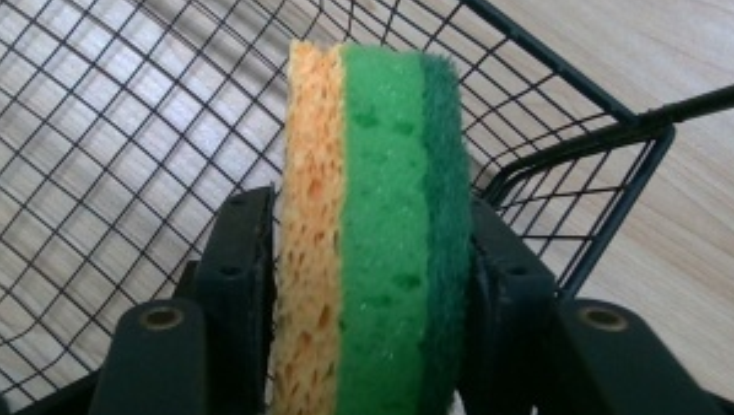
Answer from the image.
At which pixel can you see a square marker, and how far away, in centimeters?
Not visible.

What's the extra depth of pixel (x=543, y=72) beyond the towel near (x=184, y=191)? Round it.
No towel in view.

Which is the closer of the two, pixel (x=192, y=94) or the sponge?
The sponge.

